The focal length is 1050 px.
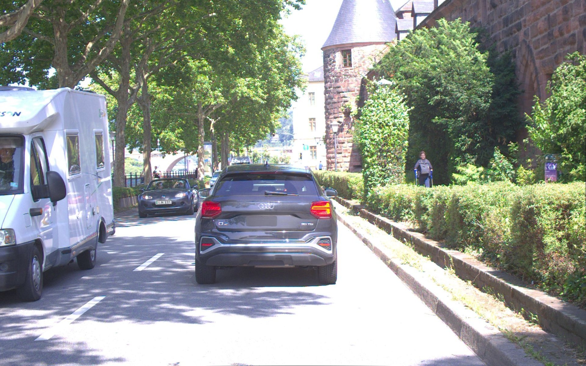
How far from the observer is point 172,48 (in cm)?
6443

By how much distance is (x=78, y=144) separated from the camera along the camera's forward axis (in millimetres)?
13568

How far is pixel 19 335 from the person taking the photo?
953 cm

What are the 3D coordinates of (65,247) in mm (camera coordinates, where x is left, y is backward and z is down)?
(2778, -12861, 832)

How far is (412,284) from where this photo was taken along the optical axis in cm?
1313

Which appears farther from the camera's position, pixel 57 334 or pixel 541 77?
pixel 541 77

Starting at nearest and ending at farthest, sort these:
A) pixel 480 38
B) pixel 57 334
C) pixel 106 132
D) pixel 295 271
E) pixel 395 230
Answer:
pixel 57 334, pixel 295 271, pixel 106 132, pixel 395 230, pixel 480 38

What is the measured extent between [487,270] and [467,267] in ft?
2.94

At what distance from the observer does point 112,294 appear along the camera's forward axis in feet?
40.2

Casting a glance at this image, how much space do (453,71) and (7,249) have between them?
87.7 feet

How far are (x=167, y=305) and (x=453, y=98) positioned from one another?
26541mm

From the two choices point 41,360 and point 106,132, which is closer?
point 41,360

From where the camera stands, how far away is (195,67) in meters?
72.4

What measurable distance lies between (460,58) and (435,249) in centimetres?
2240

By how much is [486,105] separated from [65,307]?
84.8 ft

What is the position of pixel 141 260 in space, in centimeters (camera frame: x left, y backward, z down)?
(240, -1683, 130)

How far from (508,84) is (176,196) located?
1199 cm

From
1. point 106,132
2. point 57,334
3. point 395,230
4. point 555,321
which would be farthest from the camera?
point 395,230

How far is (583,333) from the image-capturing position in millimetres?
7321

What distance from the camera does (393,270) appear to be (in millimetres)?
15066

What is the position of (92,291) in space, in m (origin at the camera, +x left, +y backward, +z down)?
(2.40, -12.67, 1.35)

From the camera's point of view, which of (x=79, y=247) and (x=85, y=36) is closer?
(x=79, y=247)

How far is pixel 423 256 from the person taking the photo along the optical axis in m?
15.4
